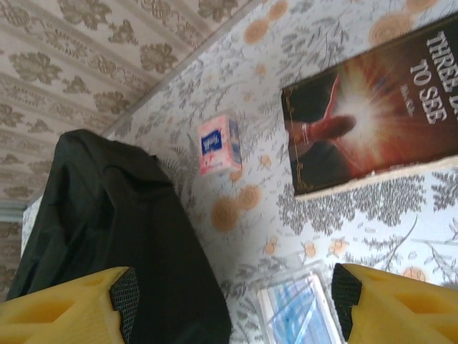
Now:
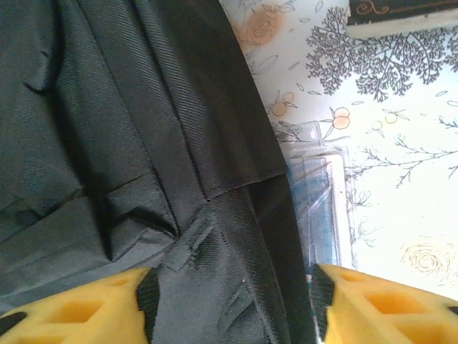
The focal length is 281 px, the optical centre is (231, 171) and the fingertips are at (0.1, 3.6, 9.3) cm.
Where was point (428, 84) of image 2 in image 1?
[351, 221]
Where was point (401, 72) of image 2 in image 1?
[334, 215]
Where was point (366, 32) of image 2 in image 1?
[306, 197]
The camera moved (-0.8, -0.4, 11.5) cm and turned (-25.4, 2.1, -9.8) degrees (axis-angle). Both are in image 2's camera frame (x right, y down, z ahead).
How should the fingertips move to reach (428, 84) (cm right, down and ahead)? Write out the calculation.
Same point in image 1: (351, 221)
Lens distortion: small
With the camera's turn undone = (351, 221) rotated by (25.4, -2.1, 9.8) degrees = (340, 114)
Disparity in x = 340 - 428 = -88 px
Pixels from centre = 340 - 231 = 109 px
Depth = (focal length · move right - pixels from centre · move ahead) / disparity = (281 · (-0.8) - 109 · 11.5) / (-88) = (-224.8 - 1253.5) / (-88) = -1478.3 / (-88) = 16.8 cm
Right of the camera ≈ 12.0 cm
Down from the camera ≈ -5.3 cm
From the fingertips = (right, down, depth) - fingertips = (12.0, -5.3, 16.8) - (0.1, 3.6, 9.3) = (11.9, -8.9, 7.5) cm
Is that point where the fingertips would close? no
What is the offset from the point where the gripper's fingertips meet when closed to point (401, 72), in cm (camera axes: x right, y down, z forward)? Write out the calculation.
Same point in image 1: (334, 215)
Lens distortion: small
With the camera's turn undone = (334, 215) rotated by (25.4, -2.1, 9.8) degrees = (326, 105)
Disparity in x = 326 - 401 = -75 px
Pixels from centre = 326 - 231 = 95 px
Depth = (focal length · move right - pixels from centre · move ahead) / disparity = (281 · (-0.8) - 95 · 11.5) / (-75) = (-224.8 - 1092.5) / (-75) = -1317.3 / (-75) = 17.6 cm
Right of the camera ≈ 10.8 cm
Down from the camera ≈ -6.3 cm
From the fingertips = (right, down, depth) - fingertips = (10.8, -6.3, 17.6) - (0.1, 3.6, 9.3) = (10.7, -9.9, 8.3) cm
Is that point where the fingertips would close? no
